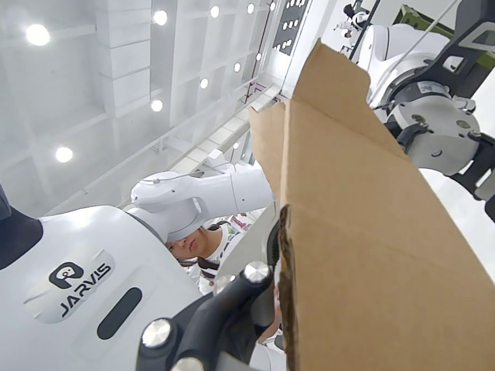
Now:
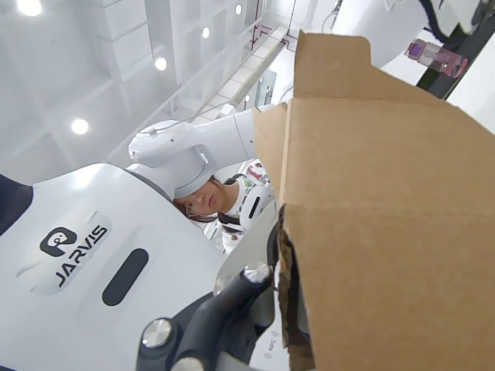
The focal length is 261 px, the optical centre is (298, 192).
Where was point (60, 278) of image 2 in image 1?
[64, 309]
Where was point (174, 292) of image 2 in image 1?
hidden
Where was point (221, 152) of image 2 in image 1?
[215, 205]
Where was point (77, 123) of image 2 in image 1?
[62, 151]
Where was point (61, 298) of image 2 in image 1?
[61, 328]
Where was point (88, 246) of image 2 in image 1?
[92, 281]
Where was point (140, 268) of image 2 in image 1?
[134, 305]
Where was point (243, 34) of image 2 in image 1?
[239, 88]
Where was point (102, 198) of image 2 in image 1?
[108, 238]
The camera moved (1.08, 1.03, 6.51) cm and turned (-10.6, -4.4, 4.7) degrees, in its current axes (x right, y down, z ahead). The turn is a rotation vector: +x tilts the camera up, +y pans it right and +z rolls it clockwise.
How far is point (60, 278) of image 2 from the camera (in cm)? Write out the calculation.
Match in image 1: (64, 309)
Lens distortion: too large to triangulate
Depth ≈ 24.9 cm
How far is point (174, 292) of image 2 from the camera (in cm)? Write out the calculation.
Match in image 1: hidden, so can't triangulate
Depth ≈ 32.6 cm
